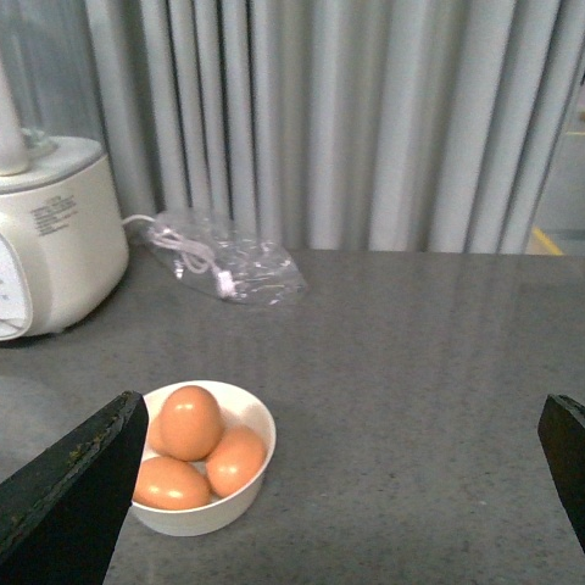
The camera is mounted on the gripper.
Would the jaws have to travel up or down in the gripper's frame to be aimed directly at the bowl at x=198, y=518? down
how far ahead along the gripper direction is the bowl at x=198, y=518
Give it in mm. 115 millimeters
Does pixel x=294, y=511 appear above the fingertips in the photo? no
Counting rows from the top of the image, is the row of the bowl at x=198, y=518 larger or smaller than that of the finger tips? larger
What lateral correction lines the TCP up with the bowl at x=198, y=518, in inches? left: 2.7 inches
